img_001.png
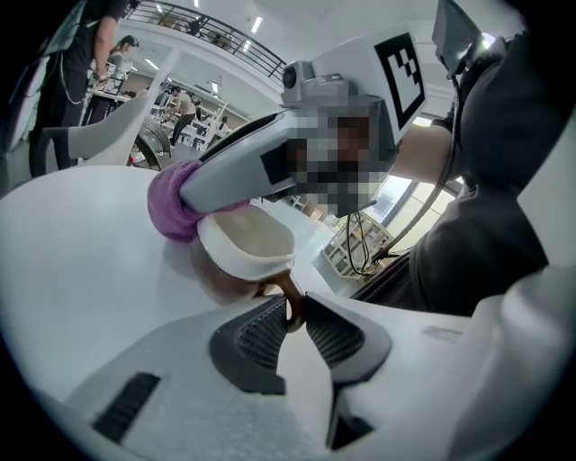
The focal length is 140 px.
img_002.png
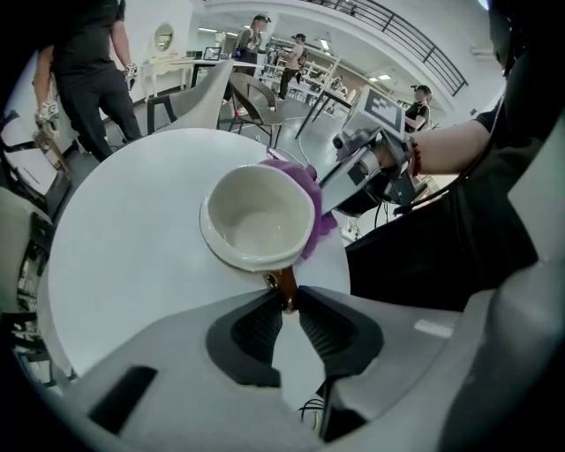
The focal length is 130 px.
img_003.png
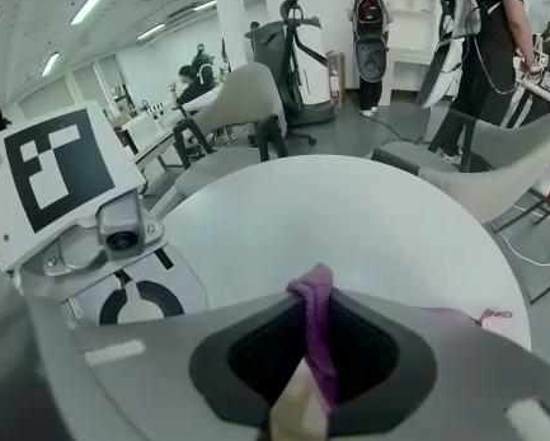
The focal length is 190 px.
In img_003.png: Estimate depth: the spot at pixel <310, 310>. about 0.095 m
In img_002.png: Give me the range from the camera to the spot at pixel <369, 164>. about 0.139 m
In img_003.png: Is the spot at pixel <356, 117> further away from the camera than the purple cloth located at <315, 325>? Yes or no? yes
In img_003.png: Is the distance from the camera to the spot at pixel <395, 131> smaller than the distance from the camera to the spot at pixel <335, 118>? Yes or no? yes
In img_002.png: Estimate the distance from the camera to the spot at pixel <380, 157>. about 0.139 m
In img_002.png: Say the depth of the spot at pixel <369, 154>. about 0.138 m
